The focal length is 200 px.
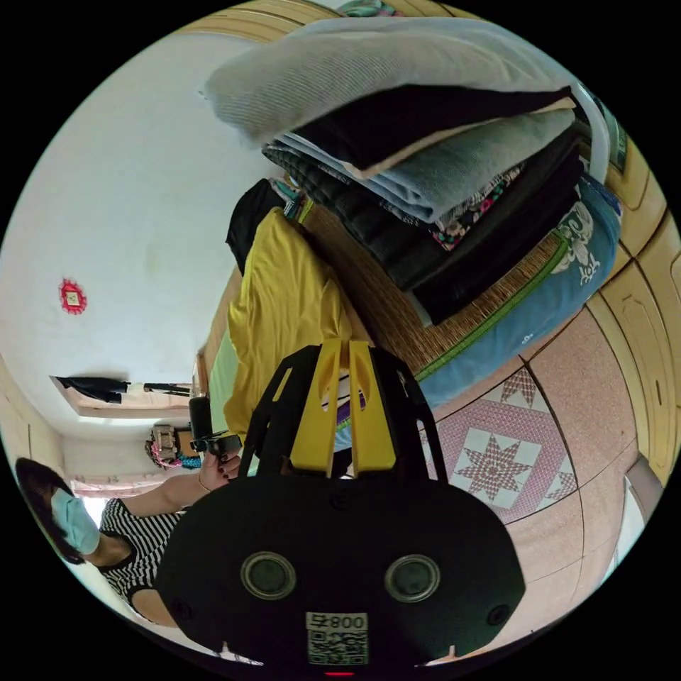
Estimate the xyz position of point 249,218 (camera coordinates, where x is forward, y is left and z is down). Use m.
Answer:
(0.594, 0.350, -0.464)

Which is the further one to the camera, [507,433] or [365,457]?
[507,433]

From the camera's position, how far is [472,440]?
0.657 metres

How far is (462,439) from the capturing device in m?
0.683

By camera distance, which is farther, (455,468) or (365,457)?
(455,468)

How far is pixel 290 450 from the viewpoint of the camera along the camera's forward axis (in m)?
0.063

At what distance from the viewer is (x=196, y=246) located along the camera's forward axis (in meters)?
0.729

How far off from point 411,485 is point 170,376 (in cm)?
194.5

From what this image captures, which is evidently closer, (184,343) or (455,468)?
(455,468)

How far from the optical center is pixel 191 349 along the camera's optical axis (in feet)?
3.950

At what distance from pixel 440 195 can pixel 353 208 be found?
89 millimetres

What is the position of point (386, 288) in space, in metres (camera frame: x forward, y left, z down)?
(0.351, -0.074, -0.104)

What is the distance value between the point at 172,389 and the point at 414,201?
2.208 m

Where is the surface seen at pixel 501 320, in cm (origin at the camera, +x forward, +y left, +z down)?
(22.2, -21.3, -3.5)

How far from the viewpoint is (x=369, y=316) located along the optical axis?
0.374 meters

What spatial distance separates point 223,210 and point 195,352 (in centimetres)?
103.7

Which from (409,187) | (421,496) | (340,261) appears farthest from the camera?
(340,261)

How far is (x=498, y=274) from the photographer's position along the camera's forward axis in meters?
0.201

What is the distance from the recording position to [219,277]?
927 mm

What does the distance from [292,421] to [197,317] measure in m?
1.334

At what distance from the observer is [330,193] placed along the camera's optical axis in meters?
0.171

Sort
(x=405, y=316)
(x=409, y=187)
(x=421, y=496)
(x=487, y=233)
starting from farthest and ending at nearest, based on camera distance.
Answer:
1. (x=405, y=316)
2. (x=487, y=233)
3. (x=409, y=187)
4. (x=421, y=496)

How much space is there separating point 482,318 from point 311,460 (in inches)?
11.01
